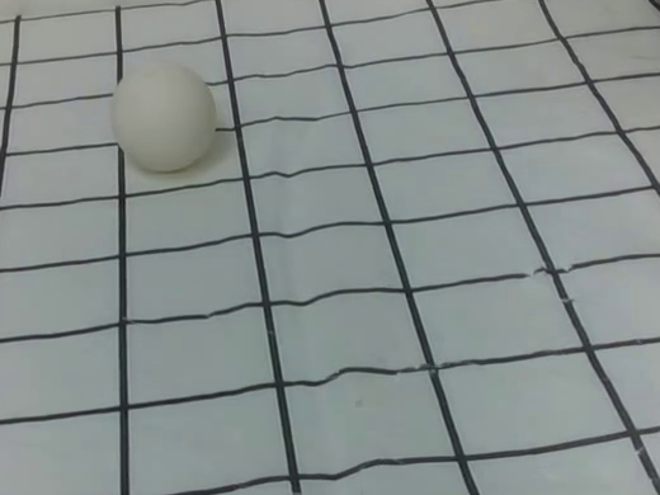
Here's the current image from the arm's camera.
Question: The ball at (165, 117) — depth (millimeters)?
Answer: 423 mm

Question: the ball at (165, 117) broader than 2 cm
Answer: yes

